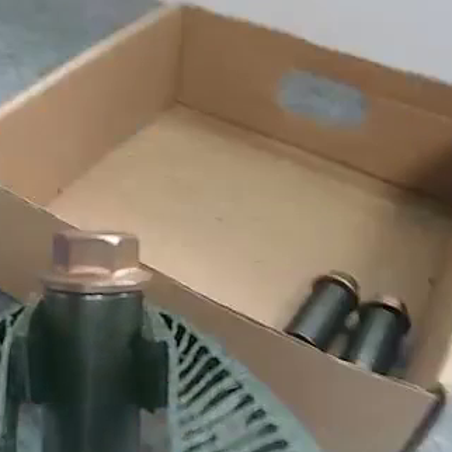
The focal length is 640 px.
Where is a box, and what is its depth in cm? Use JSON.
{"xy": [266, 159], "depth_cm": 35.0}
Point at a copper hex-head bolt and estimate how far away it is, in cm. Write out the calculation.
Location: (91, 261)
Edges: (52, 261), (138, 261)
Size in the image = 138 - 52 = 86 px
Actual size ≈ 1.6 cm
Distance from the camera = focal length · actual size / size in the image = 640 · 1.6 / 86 = 11.9 cm
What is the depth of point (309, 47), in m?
0.327
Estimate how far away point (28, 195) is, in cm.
28.3
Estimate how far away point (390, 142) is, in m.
0.330
